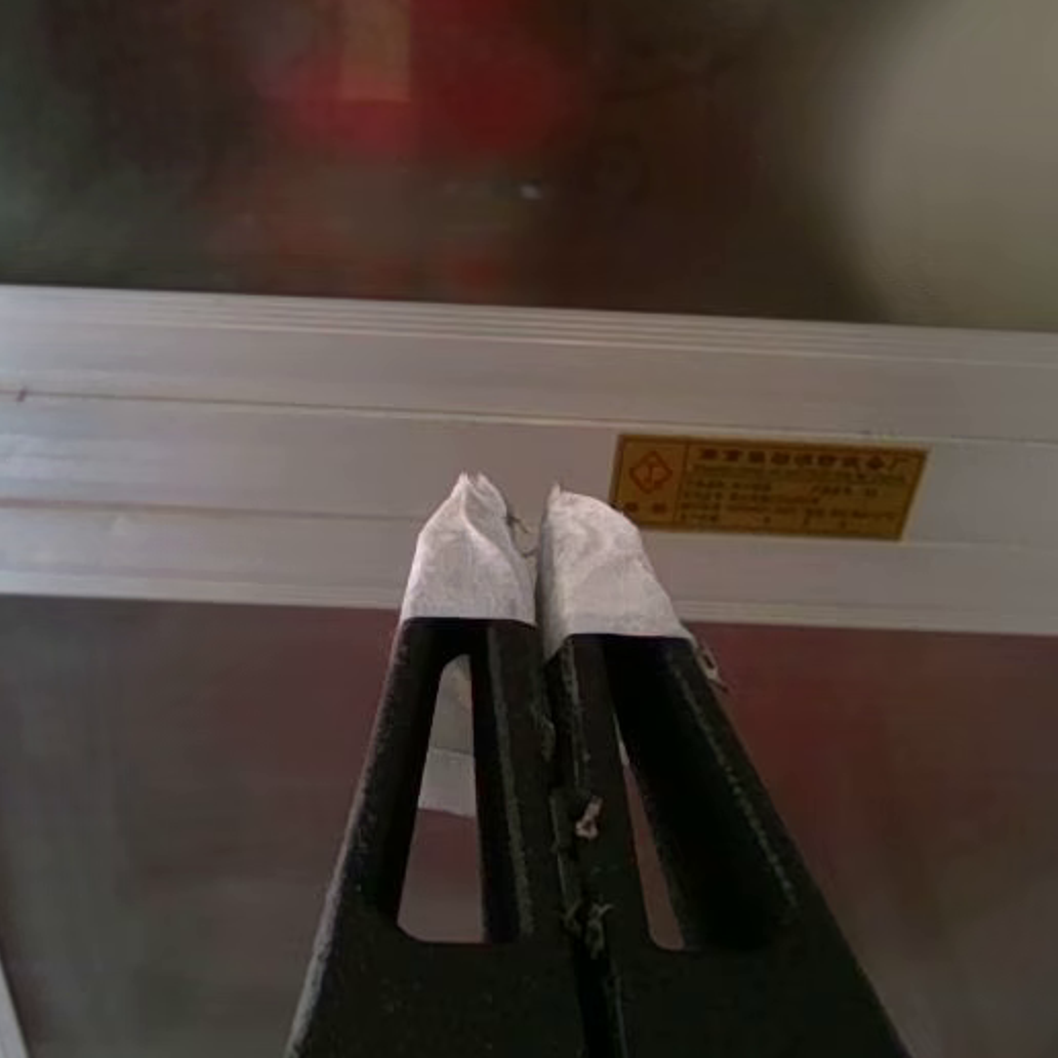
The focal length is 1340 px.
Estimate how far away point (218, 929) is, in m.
0.55
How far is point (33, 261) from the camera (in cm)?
36.5
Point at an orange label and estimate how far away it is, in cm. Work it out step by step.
Location: (767, 486)
Edges: (612, 480), (917, 495)
Apparent size = √((917 − 612)² + (495 − 480)²) = 305 px
Actual size ≈ 9.1 cm
Distance from the camera = focal length × actual size / apparent size = 1340 × 9.1 / 305 = 40.0 cm
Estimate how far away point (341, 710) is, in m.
0.47
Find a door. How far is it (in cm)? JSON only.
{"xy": [534, 70], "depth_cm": 33.1}
